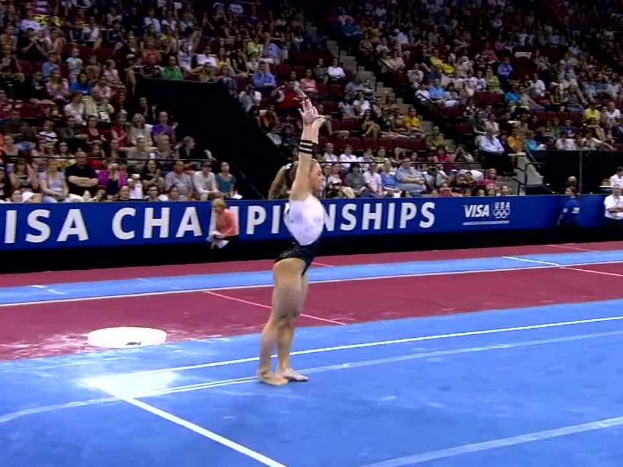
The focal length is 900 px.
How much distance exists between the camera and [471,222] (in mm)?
19362

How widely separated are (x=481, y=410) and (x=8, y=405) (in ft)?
11.2

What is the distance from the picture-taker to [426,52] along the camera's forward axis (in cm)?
2574

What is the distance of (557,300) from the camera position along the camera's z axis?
40.8 feet

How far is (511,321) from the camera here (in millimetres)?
10689

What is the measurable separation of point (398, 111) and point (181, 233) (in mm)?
9164

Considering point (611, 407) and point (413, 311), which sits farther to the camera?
point (413, 311)

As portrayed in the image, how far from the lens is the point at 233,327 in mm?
10023

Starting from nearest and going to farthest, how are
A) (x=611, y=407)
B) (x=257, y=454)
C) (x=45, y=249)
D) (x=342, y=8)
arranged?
(x=257, y=454), (x=611, y=407), (x=45, y=249), (x=342, y=8)

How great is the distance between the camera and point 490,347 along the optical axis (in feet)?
29.6

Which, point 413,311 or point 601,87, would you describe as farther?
point 601,87

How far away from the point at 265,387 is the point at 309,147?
1928 millimetres

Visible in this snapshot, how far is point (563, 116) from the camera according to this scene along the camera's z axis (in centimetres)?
2579

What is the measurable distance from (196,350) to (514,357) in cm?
301

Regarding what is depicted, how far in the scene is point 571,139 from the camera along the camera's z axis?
2465 cm

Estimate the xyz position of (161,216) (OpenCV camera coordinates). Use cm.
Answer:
(-251, -28, 1514)

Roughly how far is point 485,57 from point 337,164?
34.7 feet

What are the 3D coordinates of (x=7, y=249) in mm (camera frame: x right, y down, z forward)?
(-4592, 240, 13637)

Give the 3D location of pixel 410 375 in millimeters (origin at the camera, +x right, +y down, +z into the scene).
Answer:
(845, 1211, 7712)

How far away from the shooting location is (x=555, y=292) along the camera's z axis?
1319 cm

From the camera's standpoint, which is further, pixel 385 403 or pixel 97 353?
pixel 97 353

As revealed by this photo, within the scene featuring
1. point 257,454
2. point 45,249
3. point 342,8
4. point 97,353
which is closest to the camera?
point 257,454

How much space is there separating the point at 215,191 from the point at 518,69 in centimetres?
1458
